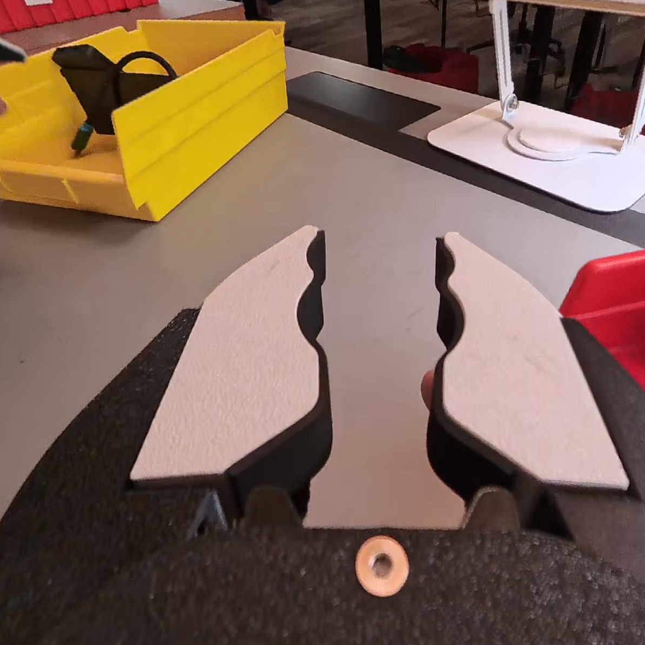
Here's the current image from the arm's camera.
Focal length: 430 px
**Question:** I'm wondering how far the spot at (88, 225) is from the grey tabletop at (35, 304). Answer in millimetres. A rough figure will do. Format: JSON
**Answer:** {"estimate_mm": 99}

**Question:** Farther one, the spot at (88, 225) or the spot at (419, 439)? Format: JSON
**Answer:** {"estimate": "spot at (88, 225)"}

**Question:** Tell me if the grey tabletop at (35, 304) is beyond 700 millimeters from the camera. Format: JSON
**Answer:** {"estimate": false}

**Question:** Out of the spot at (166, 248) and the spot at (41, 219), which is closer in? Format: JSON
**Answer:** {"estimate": "spot at (166, 248)"}

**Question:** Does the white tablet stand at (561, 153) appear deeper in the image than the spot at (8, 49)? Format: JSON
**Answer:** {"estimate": true}

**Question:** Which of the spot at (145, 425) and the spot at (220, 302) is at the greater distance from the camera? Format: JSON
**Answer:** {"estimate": "spot at (220, 302)"}

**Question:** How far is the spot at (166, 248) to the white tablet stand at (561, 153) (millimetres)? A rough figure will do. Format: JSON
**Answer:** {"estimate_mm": 378}

